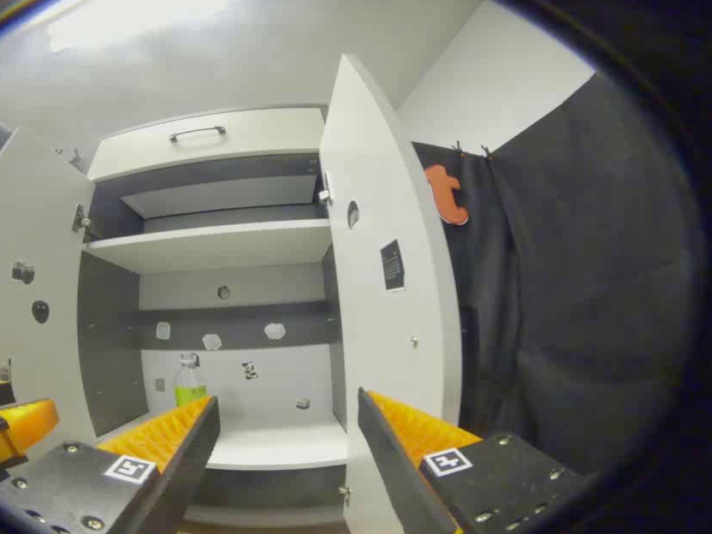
Input: What's the distance from my viewpoint to pixel (97, 369)?
A) 21.0 centimeters
B) 32.6 centimeters
Output: B
Input: What's the distance from my viewpoint to the bottle near (187, 382)?
A) 41.6 centimeters
B) 23.2 centimeters
Output: A
Input: What's the distance from my viewpoint to pixel (366, 476)?
A) 27.4 centimeters
B) 15.0 centimeters
Output: A
